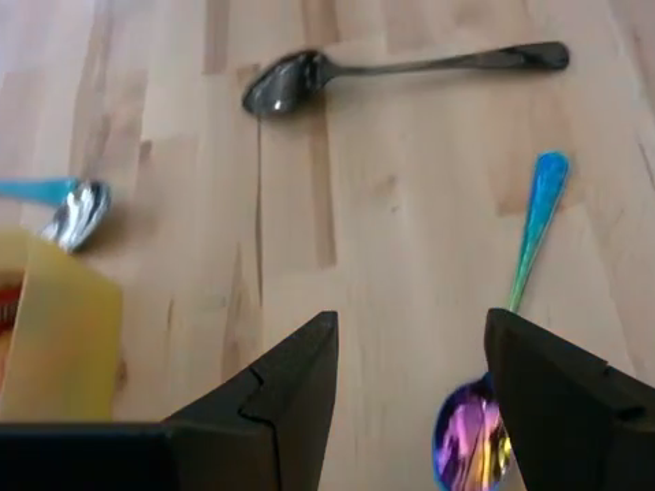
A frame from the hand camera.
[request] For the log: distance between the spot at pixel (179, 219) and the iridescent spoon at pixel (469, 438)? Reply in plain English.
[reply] distance from the spot at pixel (179, 219) to the iridescent spoon at pixel (469, 438) is roughly 8.1 inches
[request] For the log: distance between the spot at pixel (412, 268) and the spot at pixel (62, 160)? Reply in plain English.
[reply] distance from the spot at pixel (412, 268) to the spot at pixel (62, 160) is roughly 10.3 inches
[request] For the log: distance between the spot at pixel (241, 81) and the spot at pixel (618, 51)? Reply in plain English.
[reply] distance from the spot at pixel (241, 81) to the spot at pixel (618, 51) is roughly 9.3 inches
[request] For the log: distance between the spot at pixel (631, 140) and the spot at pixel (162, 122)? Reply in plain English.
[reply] distance from the spot at pixel (631, 140) to the spot at pixel (162, 122) is roughly 11.4 inches
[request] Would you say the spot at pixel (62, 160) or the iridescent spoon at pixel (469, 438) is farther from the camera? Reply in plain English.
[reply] Of the spot at pixel (62, 160) and the iridescent spoon at pixel (469, 438), the more distant from the viewpoint is the spot at pixel (62, 160).
